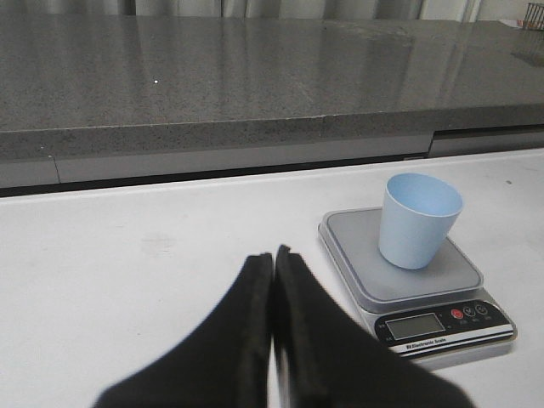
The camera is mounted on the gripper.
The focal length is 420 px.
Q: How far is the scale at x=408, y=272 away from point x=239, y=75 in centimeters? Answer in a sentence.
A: The distance is about 45.5cm.
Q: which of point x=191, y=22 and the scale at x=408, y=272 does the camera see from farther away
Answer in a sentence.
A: I'd go with point x=191, y=22.
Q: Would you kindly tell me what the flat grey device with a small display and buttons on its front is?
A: It is an electronic scale.
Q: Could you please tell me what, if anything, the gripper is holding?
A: Nothing that I can see.
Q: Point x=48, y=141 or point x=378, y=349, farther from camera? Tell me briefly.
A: Point x=48, y=141, I'd say.
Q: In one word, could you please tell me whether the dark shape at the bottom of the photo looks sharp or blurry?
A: Blurry.
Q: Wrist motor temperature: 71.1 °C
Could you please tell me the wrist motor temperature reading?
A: It's 71.1 °C.
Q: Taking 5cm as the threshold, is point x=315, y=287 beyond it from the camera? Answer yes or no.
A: Yes
